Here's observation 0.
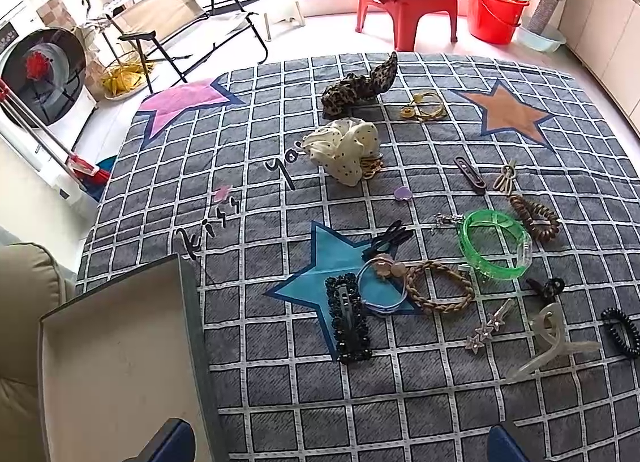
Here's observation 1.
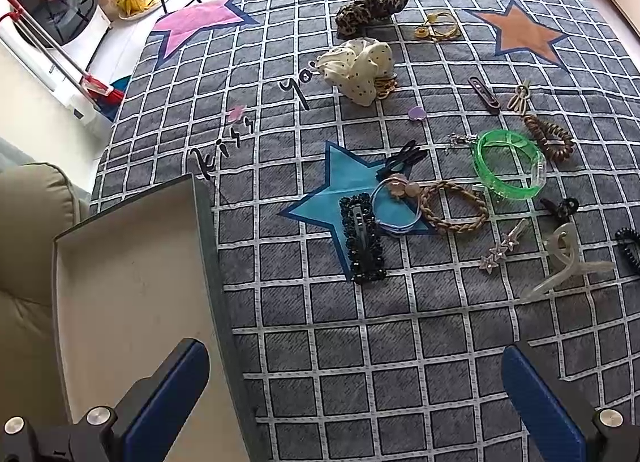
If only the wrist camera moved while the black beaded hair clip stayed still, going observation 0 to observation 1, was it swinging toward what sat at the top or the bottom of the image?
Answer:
The bottom
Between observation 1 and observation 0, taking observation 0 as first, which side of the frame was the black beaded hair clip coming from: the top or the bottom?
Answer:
The bottom
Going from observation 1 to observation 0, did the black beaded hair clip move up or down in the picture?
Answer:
Down
